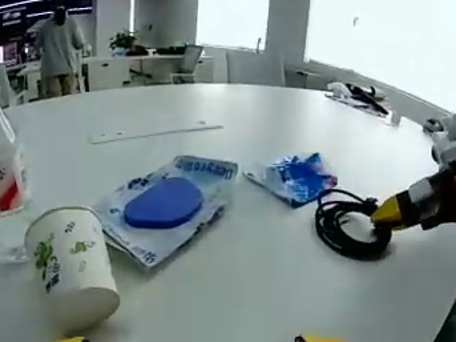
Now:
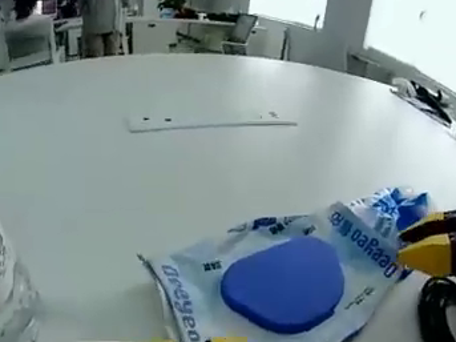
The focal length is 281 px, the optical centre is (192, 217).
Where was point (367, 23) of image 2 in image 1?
[305, 38]
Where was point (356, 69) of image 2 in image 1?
[296, 82]
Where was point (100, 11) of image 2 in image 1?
[56, 54]
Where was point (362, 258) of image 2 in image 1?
[259, 192]
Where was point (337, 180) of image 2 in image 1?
[248, 156]
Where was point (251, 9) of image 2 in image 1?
[198, 40]
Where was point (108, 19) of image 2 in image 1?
[64, 61]
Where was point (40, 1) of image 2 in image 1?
[1, 48]
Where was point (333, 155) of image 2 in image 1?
[248, 142]
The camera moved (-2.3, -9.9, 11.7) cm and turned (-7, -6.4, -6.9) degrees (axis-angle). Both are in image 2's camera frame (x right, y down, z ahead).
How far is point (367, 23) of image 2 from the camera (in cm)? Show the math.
Match in image 1: (305, 38)
Lens distortion: too large to triangulate
Estimated depth ≈ 188.9 cm
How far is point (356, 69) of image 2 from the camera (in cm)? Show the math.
Match in image 1: (296, 82)
Lens distortion: too large to triangulate
Estimated depth ≈ 178.0 cm
